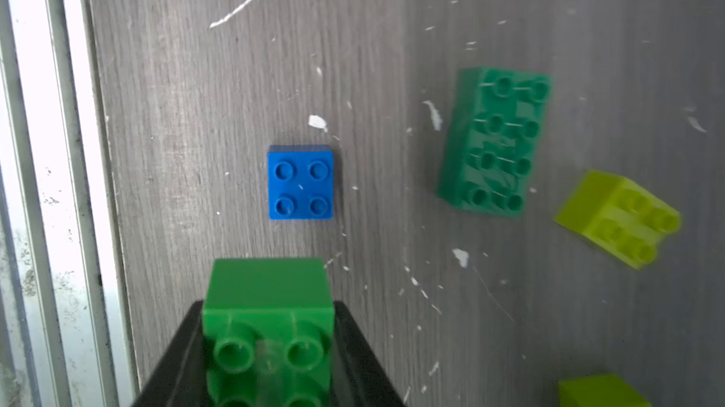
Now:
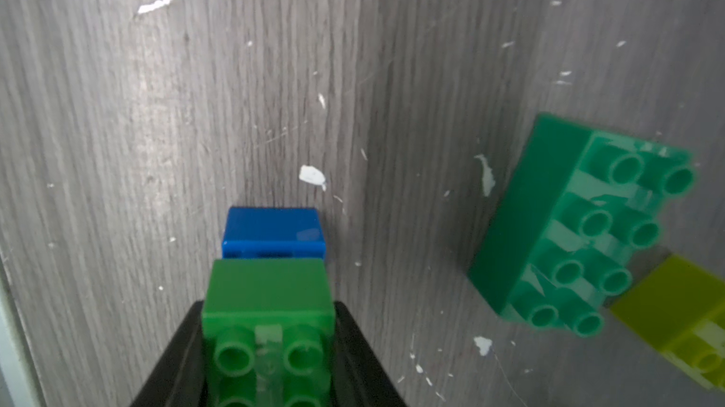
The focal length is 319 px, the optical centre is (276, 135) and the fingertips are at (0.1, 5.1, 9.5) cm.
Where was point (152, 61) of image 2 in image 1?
[217, 54]
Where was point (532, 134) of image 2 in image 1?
[457, 83]
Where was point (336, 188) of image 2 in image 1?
[333, 130]
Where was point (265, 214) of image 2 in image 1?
[288, 151]
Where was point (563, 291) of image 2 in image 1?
[490, 182]
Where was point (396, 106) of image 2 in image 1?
[366, 72]
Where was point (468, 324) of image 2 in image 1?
[445, 237]
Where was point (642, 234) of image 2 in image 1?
[529, 129]
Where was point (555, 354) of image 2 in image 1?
[522, 265]
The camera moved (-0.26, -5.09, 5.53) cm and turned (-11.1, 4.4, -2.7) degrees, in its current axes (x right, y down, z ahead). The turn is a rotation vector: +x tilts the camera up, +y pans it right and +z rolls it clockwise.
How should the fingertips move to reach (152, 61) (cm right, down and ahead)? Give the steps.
Same point in image 1: (217, 54)
Lens distortion: small
Without the rotation = (217, 54) rotated by (11.1, -4.4, 2.7) degrees = (192, -22)
Shift in y = -22 − 61 = -83 px
Pixels from centre = -22 − 135 = -157 px
Depth = (focal length × move down − pixels from centre × move ahead) ÷ shift = (319 × (-5.09) − (-157) × 5.53) ÷ (-83) = (-1623.71 − (-868.21)) ÷ (-83) = -755.5 ÷ (-83) = 9.1 cm
Right of the camera = (x − centre x) × depth ÷ focal length = (152 − 276) × 9.1 ÷ 319 = -3.5 cm
Down from the camera = (y − centre y) × depth ÷ focal length = (61 − 135) × 9.1 ÷ 319 = -2.1 cm
Offset = (right, down, depth) − fingertips = (-3.5, -2.1, 9.1) − (0.1, 5.1, 9.5) = (-3.6, -7.2, -0.4) cm
Between the fingers? no
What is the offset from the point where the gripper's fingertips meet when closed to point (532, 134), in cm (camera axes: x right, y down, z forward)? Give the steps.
Same point in image 1: (457, 83)
Lens distortion: small
Without the rotation = (457, 83) rotated by (11.1, -4.4, 2.7) degrees = (437, 29)
Shift in y = 29 − 134 = -105 px
Pixels from centre = 29 − 135 = -106 px
Depth = (focal length × move down − pixels from centre × move ahead) ÷ shift = (319 × (-5.09) − (-106) × 5.53) ÷ (-105) = (-1623.71 − (-586.18)) ÷ (-105) = -1037.53 ÷ (-105) = 9.9 cm
Right of the camera = (x − centre x) × depth ÷ focal length = (532 − 276) × 9.9 ÷ 319 = 7.9 cm
Down from the camera = (y − centre y) × depth ÷ focal length = (134 − 135) × 9.9 ÷ 319 = 0.0 cm
Offset = (right, down, depth) − fingertips = (7.9, 0.0, 9.9) − (0.1, 5.1, 9.5) = (7.8, -5.1, 0.4) cm
Between the fingers? no
